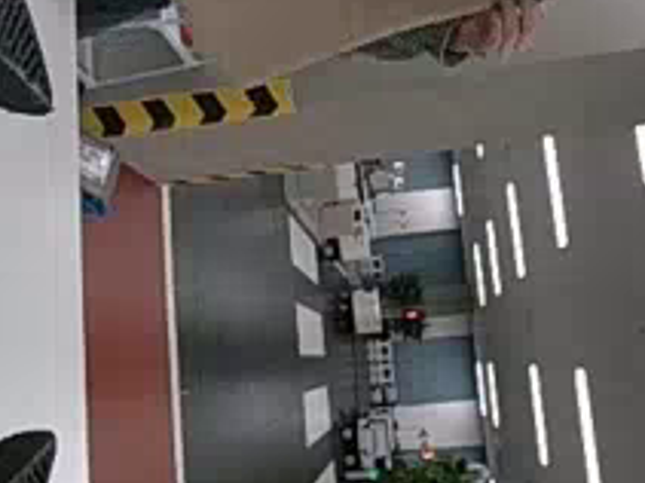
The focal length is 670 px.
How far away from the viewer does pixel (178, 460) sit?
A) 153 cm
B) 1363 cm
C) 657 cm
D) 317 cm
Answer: D
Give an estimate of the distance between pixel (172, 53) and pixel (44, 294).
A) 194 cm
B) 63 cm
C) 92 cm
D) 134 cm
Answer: A
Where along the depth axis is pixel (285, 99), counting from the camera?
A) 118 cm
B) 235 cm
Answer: B
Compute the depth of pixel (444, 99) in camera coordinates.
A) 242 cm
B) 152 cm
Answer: A
